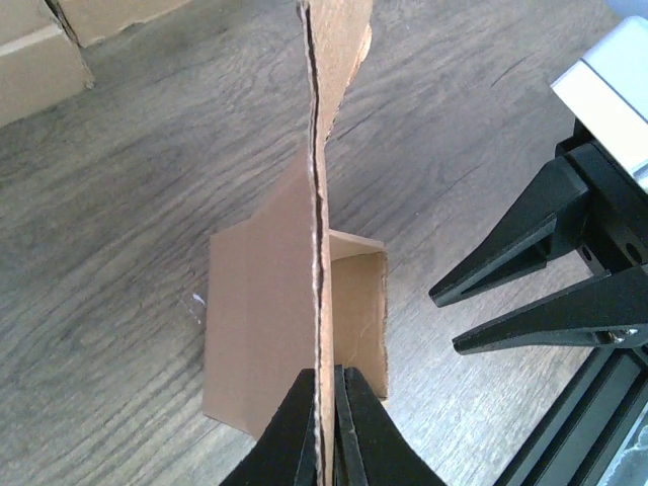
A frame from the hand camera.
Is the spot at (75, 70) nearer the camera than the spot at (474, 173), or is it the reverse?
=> the spot at (75, 70)
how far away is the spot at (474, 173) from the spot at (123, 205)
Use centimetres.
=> 32.0 cm
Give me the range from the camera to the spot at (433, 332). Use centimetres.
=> 33.6 cm
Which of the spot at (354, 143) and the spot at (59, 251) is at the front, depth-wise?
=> the spot at (59, 251)
